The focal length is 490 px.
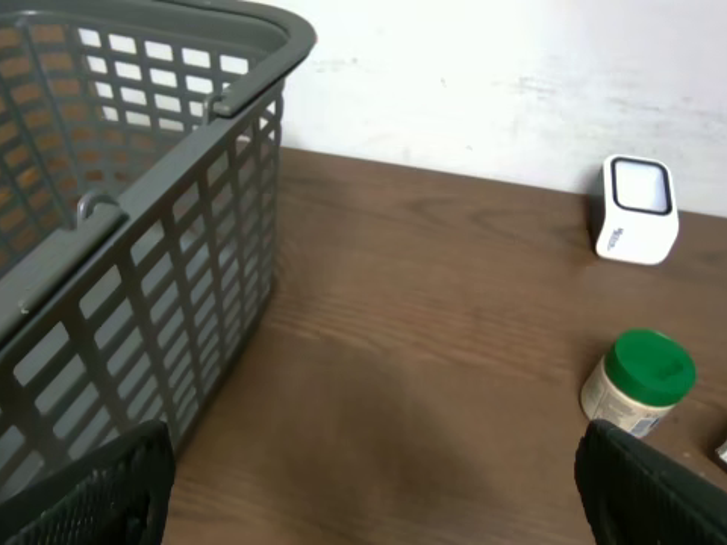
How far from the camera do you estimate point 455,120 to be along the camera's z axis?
685 mm

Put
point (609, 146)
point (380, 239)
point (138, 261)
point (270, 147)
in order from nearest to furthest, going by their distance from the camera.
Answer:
point (138, 261), point (270, 147), point (380, 239), point (609, 146)

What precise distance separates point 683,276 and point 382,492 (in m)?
0.464

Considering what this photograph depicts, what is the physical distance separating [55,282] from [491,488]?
0.359 metres

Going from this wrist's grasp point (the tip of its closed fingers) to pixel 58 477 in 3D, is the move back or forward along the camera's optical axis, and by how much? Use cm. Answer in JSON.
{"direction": "back", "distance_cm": 2.4}

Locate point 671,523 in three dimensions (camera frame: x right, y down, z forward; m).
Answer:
(0.042, 0.035, 0.066)

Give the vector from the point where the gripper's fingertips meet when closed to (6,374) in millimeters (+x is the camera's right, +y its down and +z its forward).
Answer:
(-130, 3, 84)

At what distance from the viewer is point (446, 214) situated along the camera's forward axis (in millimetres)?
662

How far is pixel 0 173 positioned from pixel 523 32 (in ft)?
1.892

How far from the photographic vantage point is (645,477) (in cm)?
7.2

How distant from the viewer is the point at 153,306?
0.277m

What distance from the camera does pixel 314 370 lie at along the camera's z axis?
1.553 feet

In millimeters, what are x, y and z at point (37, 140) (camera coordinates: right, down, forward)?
(-308, -125, 465)

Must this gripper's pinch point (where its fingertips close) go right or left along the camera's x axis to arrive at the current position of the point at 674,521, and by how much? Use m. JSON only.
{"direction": "right", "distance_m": 0.042}

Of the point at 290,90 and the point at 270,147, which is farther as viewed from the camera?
the point at 290,90

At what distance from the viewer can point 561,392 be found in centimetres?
47.0

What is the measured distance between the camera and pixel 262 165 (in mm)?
364

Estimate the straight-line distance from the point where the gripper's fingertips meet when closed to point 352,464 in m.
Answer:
0.339

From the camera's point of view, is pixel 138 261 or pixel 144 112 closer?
pixel 138 261

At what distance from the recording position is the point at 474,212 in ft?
2.192

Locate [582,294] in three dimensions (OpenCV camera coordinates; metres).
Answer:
(0.255, 0.026, 0.566)

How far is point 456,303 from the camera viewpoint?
545 millimetres

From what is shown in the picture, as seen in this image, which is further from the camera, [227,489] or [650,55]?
[650,55]

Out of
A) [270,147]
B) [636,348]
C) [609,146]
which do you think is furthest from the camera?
[609,146]

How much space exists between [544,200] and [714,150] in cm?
22.1

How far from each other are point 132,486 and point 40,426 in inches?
6.21

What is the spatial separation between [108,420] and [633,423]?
399 mm
